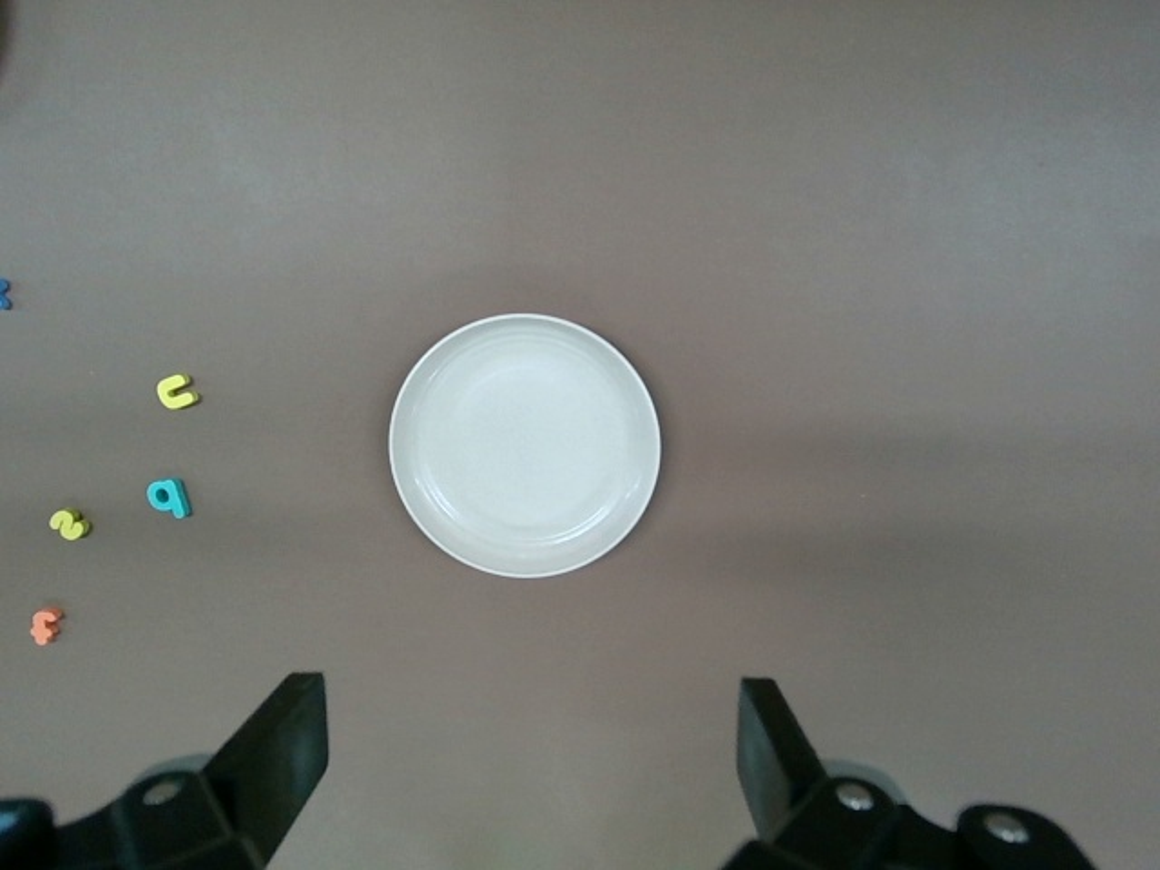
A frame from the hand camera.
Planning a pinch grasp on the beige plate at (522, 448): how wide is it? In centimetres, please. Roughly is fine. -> 20 cm.
